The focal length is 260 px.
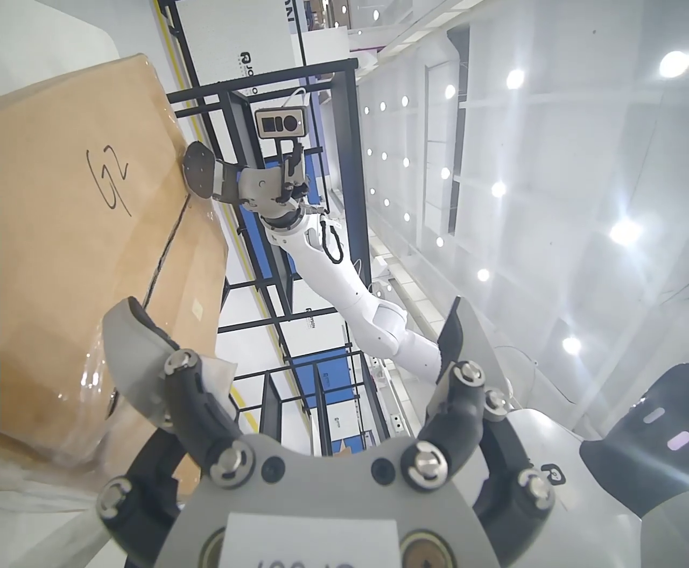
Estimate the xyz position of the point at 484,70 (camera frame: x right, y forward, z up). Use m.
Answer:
(2.220, 3.447, 3.115)

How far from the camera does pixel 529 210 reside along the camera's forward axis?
142.32 inches

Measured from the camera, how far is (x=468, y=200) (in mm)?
4464

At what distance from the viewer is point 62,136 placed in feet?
0.390

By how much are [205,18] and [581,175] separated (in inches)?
170.78

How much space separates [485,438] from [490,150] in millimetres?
4992

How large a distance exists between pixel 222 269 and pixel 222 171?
0.125 m

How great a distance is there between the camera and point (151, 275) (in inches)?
7.52

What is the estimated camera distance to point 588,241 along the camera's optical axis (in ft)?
10.062

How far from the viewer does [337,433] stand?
4635 mm

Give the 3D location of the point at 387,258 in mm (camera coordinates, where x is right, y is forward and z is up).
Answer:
(1397, 6159, 722)

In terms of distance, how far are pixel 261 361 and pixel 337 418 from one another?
2.374m

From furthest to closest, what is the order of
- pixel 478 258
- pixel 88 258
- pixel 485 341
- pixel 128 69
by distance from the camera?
pixel 478 258 → pixel 128 69 → pixel 88 258 → pixel 485 341

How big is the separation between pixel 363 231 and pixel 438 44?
4820 mm

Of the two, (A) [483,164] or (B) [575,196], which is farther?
(A) [483,164]

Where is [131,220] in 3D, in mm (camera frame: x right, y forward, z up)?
(-140, 176, 48)

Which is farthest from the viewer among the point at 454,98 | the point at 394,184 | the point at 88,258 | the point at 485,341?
the point at 394,184

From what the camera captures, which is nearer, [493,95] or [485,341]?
[485,341]

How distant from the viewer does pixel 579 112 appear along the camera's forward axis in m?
2.732

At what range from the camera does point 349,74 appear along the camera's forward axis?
65.5 centimetres

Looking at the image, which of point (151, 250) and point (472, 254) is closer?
point (151, 250)

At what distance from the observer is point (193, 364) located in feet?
0.256

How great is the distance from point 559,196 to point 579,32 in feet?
6.038
